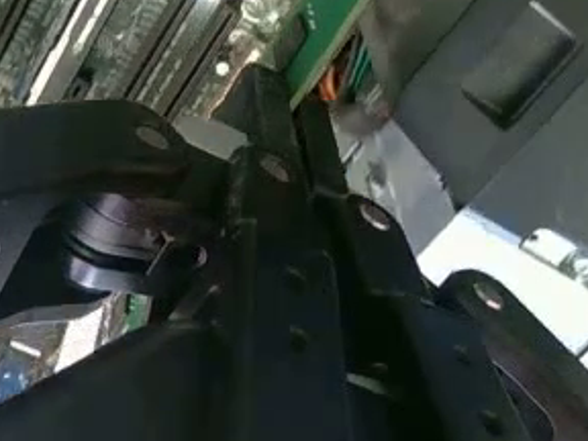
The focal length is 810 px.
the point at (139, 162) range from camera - 10.9 cm
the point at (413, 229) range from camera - 25.7 cm
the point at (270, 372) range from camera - 8.0 cm
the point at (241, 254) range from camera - 9.8 cm
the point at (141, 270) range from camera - 11.5 cm
